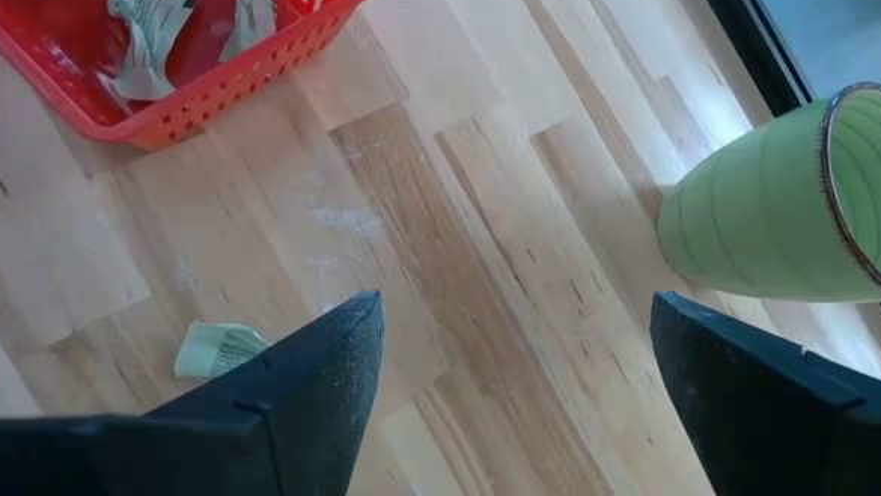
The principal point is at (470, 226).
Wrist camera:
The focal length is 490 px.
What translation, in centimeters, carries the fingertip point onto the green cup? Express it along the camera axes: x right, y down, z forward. 11.3, -2.2, 7.3
